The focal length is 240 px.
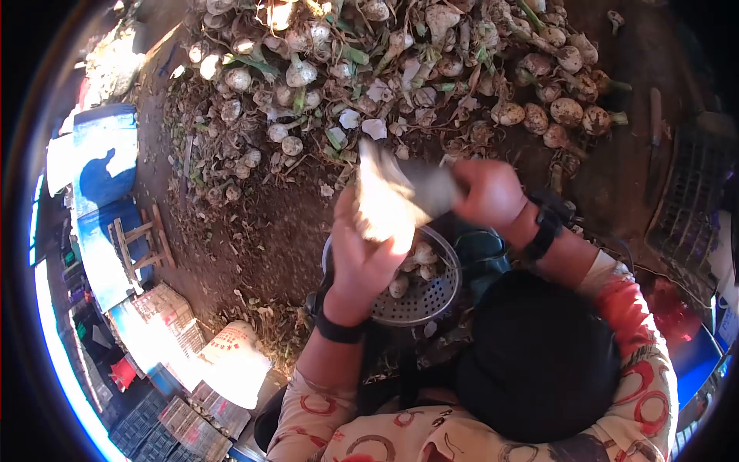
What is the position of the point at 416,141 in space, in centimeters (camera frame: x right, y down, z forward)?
(5.0, -17.4, 42.4)

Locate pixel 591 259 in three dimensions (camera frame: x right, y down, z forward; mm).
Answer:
(238, 30, 203)

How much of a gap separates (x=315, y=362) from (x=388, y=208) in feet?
0.646

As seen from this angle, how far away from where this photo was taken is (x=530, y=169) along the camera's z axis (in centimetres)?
40.2

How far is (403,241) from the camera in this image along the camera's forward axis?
0.196 metres

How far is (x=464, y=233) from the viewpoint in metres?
0.431

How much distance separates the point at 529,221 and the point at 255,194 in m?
0.575

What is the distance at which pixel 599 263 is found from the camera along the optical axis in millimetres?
194

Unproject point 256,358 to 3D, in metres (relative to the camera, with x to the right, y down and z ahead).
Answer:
(-0.446, 0.416, 0.625)

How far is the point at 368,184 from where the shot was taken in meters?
0.187

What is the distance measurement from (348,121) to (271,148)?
20.4 cm

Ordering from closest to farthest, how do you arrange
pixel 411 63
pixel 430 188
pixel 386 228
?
pixel 386 228 < pixel 430 188 < pixel 411 63

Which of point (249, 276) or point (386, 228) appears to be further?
point (249, 276)

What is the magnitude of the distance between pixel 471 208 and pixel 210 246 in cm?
81.9

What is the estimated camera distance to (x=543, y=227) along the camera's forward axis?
0.755 ft

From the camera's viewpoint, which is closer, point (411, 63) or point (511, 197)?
point (511, 197)

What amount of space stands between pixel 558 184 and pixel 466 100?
243mm

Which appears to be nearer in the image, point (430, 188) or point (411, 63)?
point (430, 188)

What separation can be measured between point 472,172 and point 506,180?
43 millimetres

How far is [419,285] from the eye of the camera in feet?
1.737

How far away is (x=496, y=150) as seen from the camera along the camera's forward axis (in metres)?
0.399

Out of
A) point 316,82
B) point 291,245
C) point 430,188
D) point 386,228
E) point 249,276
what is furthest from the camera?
point 249,276

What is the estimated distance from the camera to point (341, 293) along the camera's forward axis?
0.223 metres
